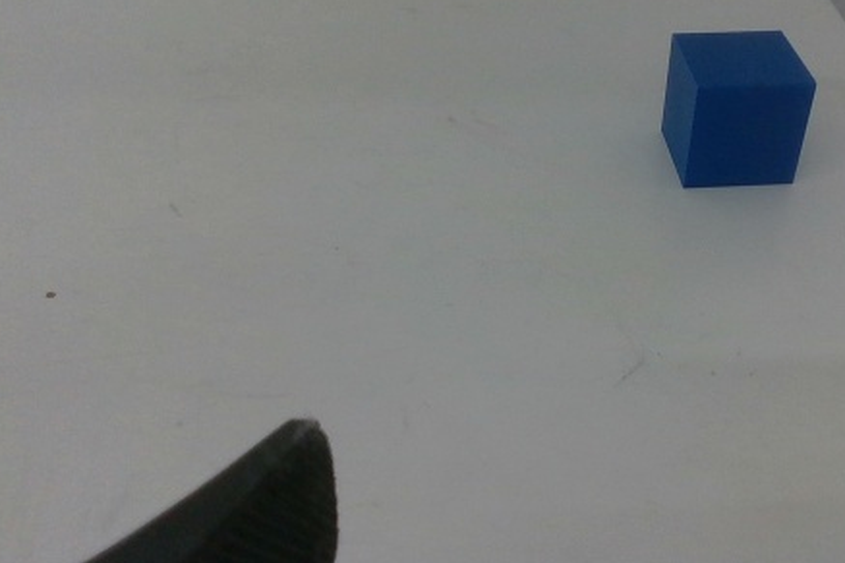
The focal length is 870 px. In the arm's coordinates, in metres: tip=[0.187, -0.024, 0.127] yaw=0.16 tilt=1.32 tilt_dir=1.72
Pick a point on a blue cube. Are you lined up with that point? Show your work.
Blue cube: at (735, 107)
Spot straight below the gripper: below the picture
Gap right in the picture ≈ 0.069 m
Gap up in the picture ≈ 0.249 m
Picture right, in the arm's axes = (cos(yaw), sin(yaw)) = (cos(0.16), sin(0.16)) = (0.987, 0.159)
Picture up, in the arm's axes = (-sin(yaw), cos(yaw)) = (-0.159, 0.987)
Move = gap right * picture right + gap up * picture up = 0.069 * (0.987, 0.159) + 0.249 * (-0.159, 0.987) = (0.029, 0.257) m
New position = tip + move = (0.187, -0.024) + (0.029, 0.257) = (0.216, 0.233) m
Distance to move = sqrt(0.029^2 + 0.257^2) = 0.259 m
Lined up (within 0.02 m)? 0.259 >= 0.02, so no
